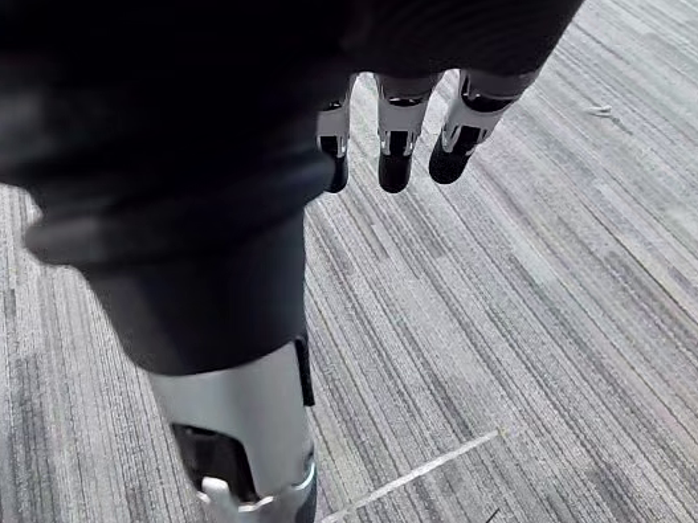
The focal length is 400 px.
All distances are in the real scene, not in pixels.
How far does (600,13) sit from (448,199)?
70.0 centimetres

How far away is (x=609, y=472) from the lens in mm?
491

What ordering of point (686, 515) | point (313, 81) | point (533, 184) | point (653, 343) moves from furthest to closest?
point (533, 184)
point (653, 343)
point (686, 515)
point (313, 81)

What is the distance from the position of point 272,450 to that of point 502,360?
0.563 m

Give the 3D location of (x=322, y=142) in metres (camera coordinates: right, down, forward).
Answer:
(-0.009, -0.042, 0.143)

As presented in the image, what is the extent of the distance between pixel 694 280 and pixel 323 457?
0.611 metres

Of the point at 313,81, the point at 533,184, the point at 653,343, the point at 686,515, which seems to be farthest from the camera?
the point at 533,184

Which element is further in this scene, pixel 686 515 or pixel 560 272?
pixel 560 272

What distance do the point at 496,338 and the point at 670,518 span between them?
27.7 cm

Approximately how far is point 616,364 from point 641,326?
0.075 m

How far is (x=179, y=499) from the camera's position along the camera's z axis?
1.502 feet

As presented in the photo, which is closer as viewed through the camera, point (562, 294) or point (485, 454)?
point (485, 454)

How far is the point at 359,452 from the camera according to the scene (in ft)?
1.639

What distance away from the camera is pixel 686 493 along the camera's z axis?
478mm

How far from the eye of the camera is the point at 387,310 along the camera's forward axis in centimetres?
60.7

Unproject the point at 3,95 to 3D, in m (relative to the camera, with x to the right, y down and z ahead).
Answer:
(-0.034, -0.016, 0.039)

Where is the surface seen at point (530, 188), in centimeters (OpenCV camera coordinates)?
(31.8, -12.8, 73.2)

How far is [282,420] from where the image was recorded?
6.5 centimetres

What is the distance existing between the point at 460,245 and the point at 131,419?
1.789ft

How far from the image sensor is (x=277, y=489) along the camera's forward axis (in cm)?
6.9

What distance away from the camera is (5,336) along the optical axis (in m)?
0.570

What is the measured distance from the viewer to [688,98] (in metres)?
0.849

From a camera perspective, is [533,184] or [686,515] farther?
[533,184]
